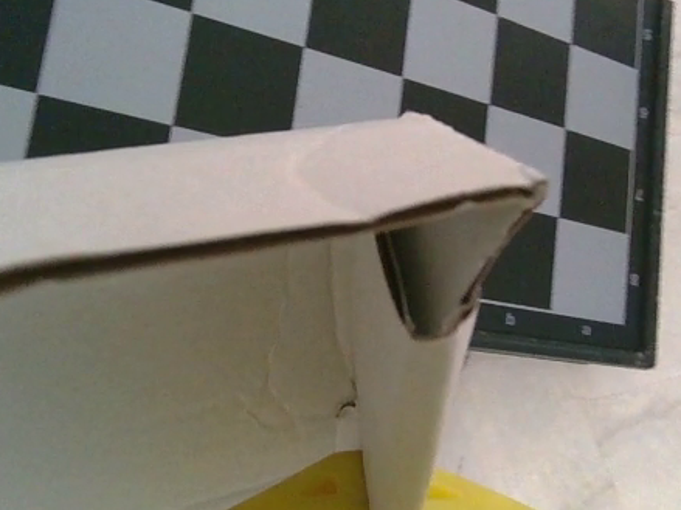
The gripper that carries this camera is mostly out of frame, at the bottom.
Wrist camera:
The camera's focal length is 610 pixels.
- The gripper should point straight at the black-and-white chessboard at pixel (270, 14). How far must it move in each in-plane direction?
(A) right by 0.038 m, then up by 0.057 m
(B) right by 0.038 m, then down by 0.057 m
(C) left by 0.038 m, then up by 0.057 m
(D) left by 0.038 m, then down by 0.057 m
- C
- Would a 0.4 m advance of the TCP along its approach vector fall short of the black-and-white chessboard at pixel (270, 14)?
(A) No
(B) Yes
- A
